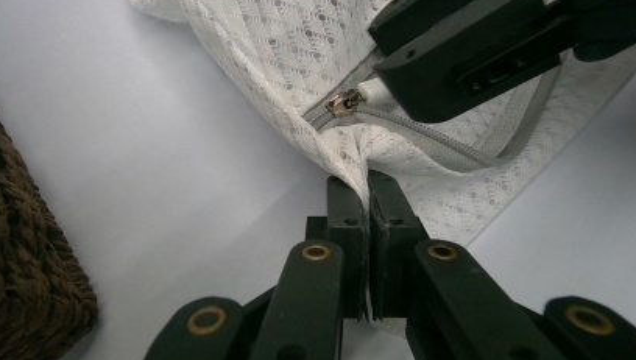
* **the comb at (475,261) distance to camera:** no comb in this image
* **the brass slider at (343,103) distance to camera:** 10.5 centimetres
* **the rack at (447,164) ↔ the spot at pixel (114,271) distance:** not in this picture
